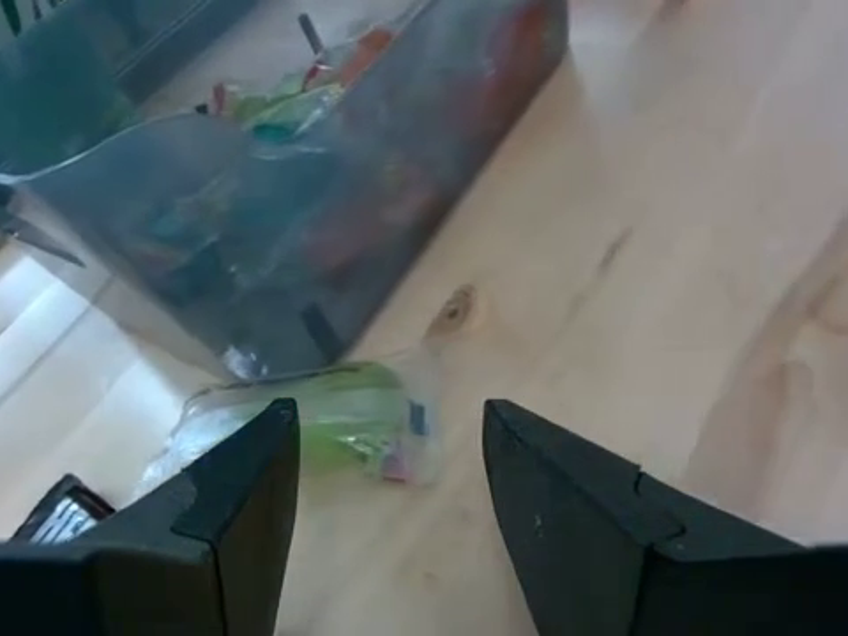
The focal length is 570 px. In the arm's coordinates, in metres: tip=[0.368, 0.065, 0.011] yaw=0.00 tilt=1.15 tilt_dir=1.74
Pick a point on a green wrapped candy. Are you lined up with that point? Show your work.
Green wrapped candy: at (320, 424)
Spot straight below the gripper: (421, 473)
Offset right in the picture ≈ -0.021 m
Offset up in the picture ≈ 0.013 m
Picture right, in the arm's axes = (cos(yaw), sin(yaw)) = (cos(0.00), sin(0.00)) = (1.000, 0.000)
Picture up, in the arm's axes = (-sin(yaw), cos(yaw)) = (0.000, 1.000)
Move = offset right × picture right + offset up × picture up = -0.021 × (1.000, 0.000) + 0.013 × (0.000, 1.000) = (-0.021, 0.013) m
New position = tip + move = (0.368, 0.065) + (-0.021, 0.013) = (0.347, 0.078) m
Length of the move = √((-0.021)² + 0.013²) = 0.025 m
Lined up (within 0.02 m)? 0.025 ≥ 0.02, so no
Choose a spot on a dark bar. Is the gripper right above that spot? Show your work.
Dark bar: at (60, 509)
Spot straight below the gripper: (421, 473)
Offset right in the picture ≈ -0.094 m
Offset up in the picture ≈ 0.005 m (as if seen from straight overhead; perspective puts the point's pixel below the landing spot)
Picture right, in the arm's axes = (cos(yaw), sin(yaw)) = (cos(0.00), sin(0.00)) = (1.000, 0.000)
Picture up, in the arm's axes = (-sin(yaw), cos(yaw)) = (0.000, 1.000)
Move = offset right × picture right + offset up × picture up = -0.094 × (1.000, 0.000) + 0.005 × (0.000, 1.000) = (-0.094, 0.005) m
New position = tip + move = (0.368, 0.065) + (-0.094, 0.005) = (0.274, 0.070) m
Length of the move = √((-0.094)² + 0.005²) = 0.094 m
Lined up (within 0.02 m)? 0.094 ≥ 0.02, so no
